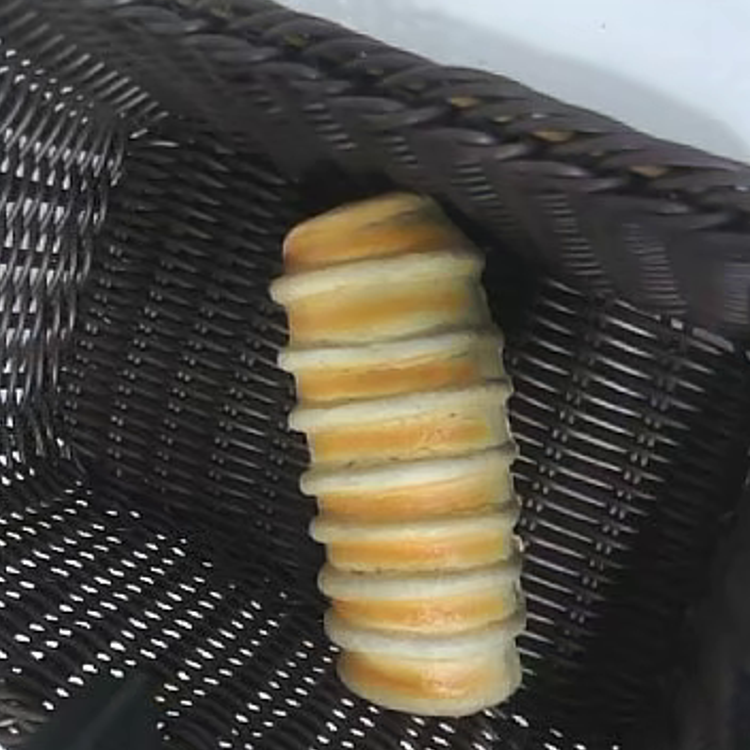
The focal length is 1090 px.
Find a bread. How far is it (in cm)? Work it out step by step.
Location: (390, 354)
Edge pixels: (365, 201), (453, 714)
Size in pixels = √((453 − 365)² + (714 − 201)²) = 520 px
True size ≈ 13.9 cm
Depth = focal length × true size / size in pixels = 1090 × 13.9 / 520 = 29.1 cm
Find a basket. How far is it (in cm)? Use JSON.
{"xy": [22, 461], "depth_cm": 36.8}
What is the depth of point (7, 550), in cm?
33.7
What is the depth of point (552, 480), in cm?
32.7
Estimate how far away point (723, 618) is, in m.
0.285
